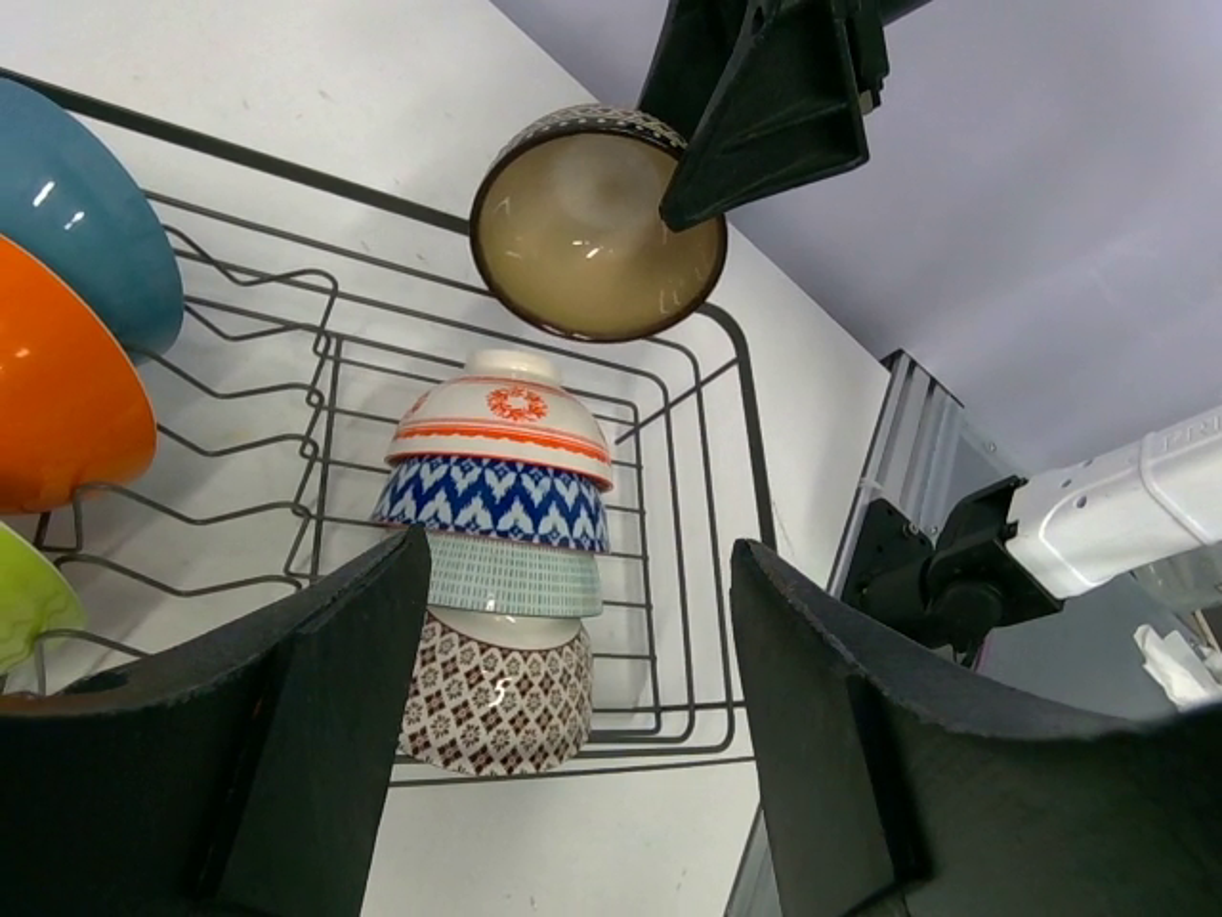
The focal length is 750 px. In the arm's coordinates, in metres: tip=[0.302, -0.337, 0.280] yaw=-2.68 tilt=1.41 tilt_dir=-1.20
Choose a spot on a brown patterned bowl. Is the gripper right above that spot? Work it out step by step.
Brown patterned bowl: at (499, 702)
Going straight down, the gripper lands at: (325, 735)
Gap right in the image ≈ 0.047 m
Gap up in the image ≈ 0.003 m
Image right, in the arm's axes = (cos(yaw), sin(yaw)) = (cos(-2.68), sin(-2.68)) = (-0.895, -0.445)
Image up, in the arm's axes = (-sin(yaw), cos(yaw)) = (0.445, -0.895)
Move = gap right * image right + gap up * image up = 0.047 * (-0.895, -0.445) + 0.003 * (0.445, -0.895) = (-0.041, -0.024) m
Target = tip + move = (0.302, -0.337) + (-0.041, -0.024) = (0.261, -0.361) m
Distance to move = sqrt((-0.041)^2 + (-0.024)^2) = 0.048 m
Lined up (within 0.02 m)? 0.048 >= 0.02, so no
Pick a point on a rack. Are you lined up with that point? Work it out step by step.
Rack: at (312, 339)
Going straight down, the gripper lands at: (325, 735)
Gap right in the image ≈ -0.048 m
Gap up in the image ≈ 0.209 m
Image right, in the arm's axes = (cos(yaw), sin(yaw)) = (cos(-2.68), sin(-2.68)) = (-0.895, -0.445)
Image up, in the arm's axes = (-sin(yaw), cos(yaw)) = (0.445, -0.895)
Move = gap right * image right + gap up * image up = -0.048 * (-0.895, -0.445) + 0.209 * (0.445, -0.895) = (0.136, -0.166) m
Target = tip + move = (0.302, -0.337) + (0.136, -0.166) = (0.438, -0.503) m
Distance to move = sqrt(0.136^2 + (-0.166)^2) = 0.215 m
Lined up (within 0.02 m)? 0.215 >= 0.02, so no
